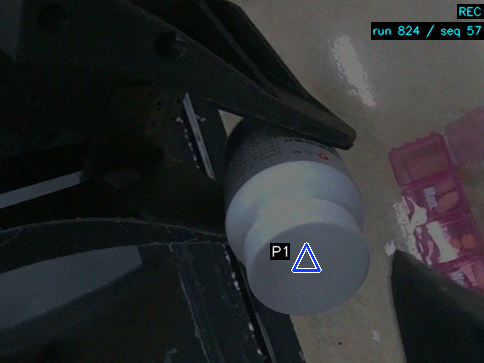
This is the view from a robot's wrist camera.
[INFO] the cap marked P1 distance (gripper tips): 0.02 meters.
